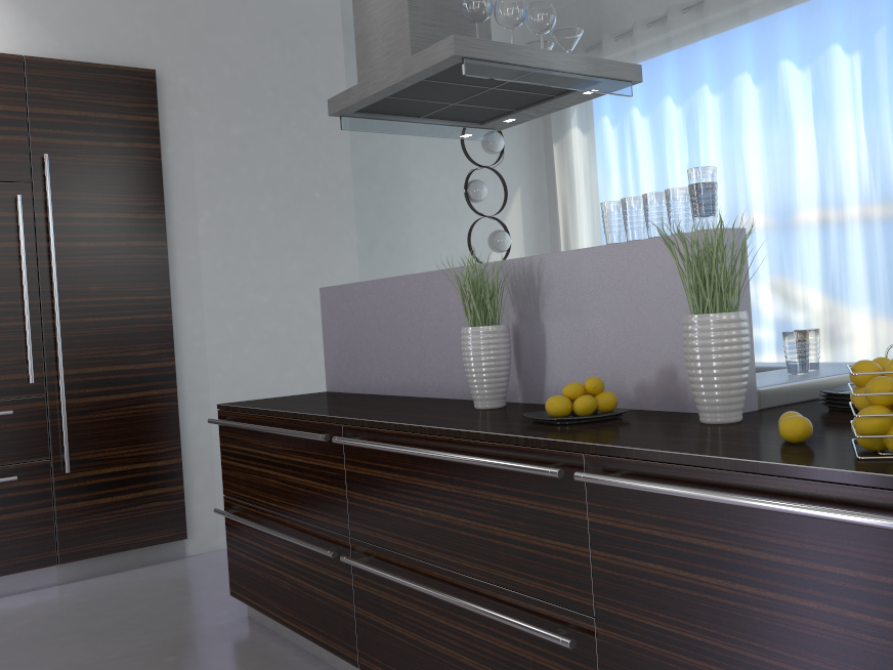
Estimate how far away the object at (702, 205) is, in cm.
225.9
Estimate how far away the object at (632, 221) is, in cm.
245.1
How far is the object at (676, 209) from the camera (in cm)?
232.3
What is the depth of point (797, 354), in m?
2.470
